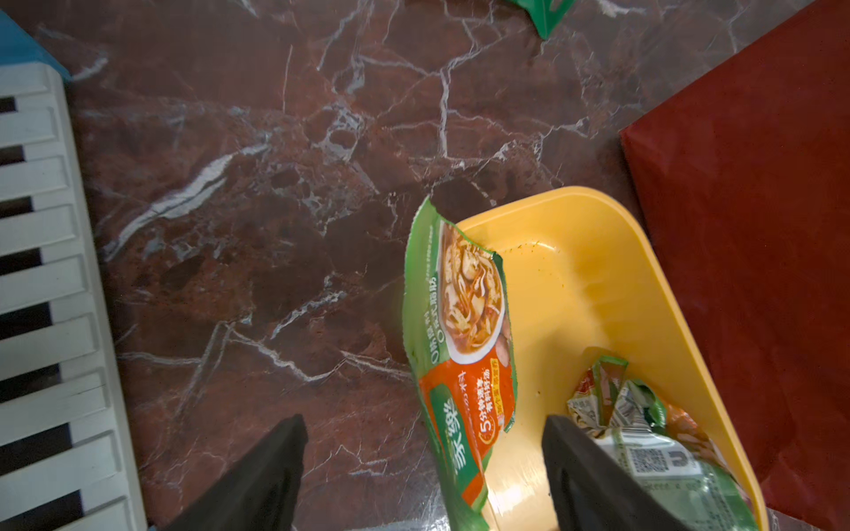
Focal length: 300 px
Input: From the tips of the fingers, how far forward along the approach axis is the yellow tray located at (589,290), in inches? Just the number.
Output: 6
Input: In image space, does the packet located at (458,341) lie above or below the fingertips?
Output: Above
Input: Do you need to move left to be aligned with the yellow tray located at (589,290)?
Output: No
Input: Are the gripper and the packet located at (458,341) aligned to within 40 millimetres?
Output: Yes
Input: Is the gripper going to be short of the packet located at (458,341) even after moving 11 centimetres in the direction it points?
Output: No
